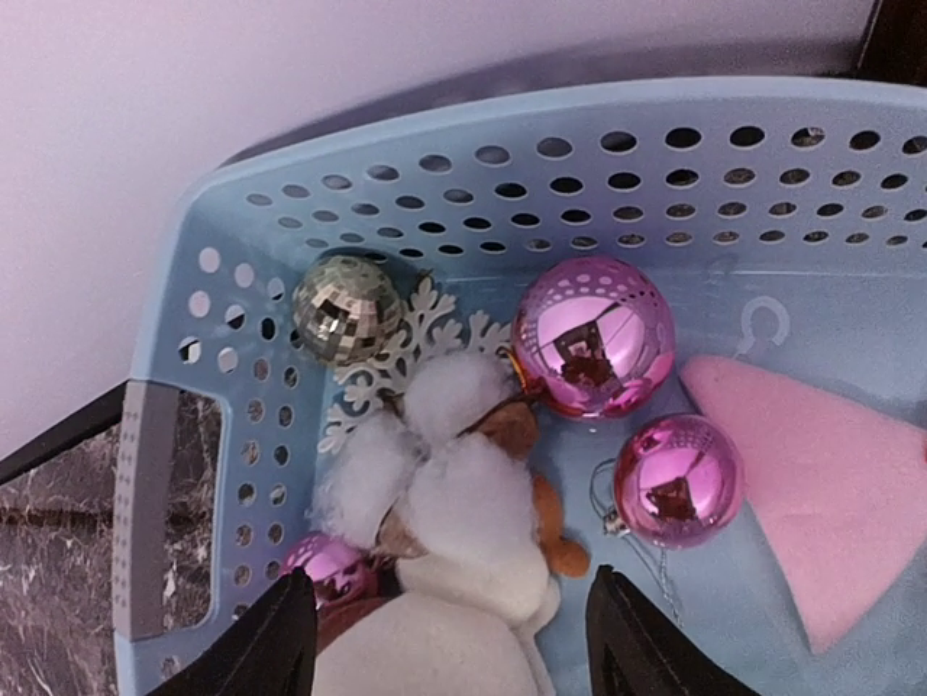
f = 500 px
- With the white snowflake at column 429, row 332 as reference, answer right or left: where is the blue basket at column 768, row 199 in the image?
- Right.
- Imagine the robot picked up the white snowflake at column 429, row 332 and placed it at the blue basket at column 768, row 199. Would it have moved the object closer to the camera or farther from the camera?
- Closer.
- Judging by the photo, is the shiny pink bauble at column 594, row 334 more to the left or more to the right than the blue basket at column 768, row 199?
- Left.
